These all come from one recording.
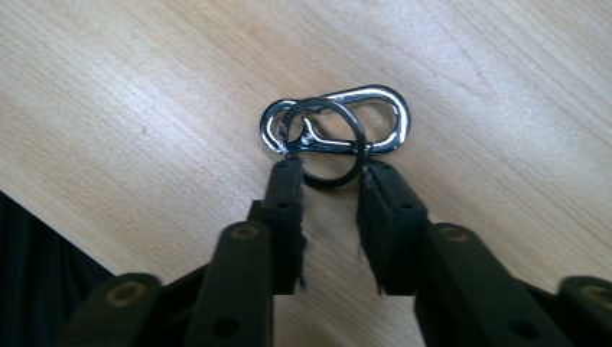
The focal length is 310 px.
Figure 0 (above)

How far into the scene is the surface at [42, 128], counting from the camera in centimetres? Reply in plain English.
Somewhere near 11.3 cm.
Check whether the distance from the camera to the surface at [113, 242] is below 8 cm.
no
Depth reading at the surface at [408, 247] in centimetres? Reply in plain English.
That's 7.3 cm.
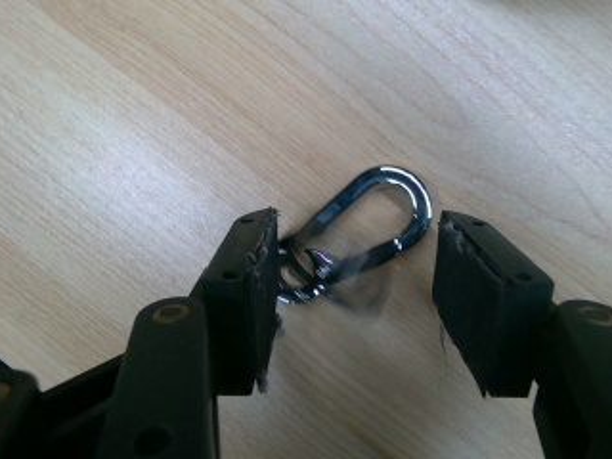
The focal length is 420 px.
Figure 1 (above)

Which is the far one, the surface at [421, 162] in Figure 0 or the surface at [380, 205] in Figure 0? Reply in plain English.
The surface at [421, 162] in Figure 0, I'd say.
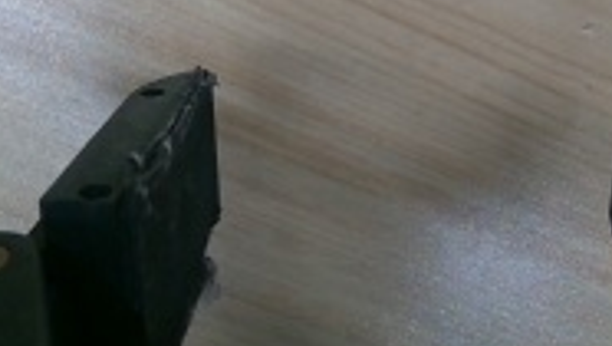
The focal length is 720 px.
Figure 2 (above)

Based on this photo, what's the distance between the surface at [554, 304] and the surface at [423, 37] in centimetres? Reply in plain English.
I'd say 5.4 cm.
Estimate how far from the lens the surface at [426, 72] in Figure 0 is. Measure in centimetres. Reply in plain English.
Approximately 10.4 cm.
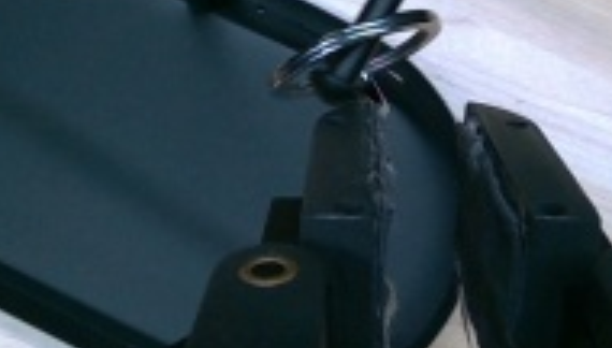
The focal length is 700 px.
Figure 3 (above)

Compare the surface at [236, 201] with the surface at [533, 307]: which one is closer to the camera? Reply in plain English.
Closer: the surface at [533, 307]
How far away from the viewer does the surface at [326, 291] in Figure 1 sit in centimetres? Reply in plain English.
11.6 cm.
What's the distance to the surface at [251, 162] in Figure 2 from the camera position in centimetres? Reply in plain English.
About 11.7 cm from the camera.
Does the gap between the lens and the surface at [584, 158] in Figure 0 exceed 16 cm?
no
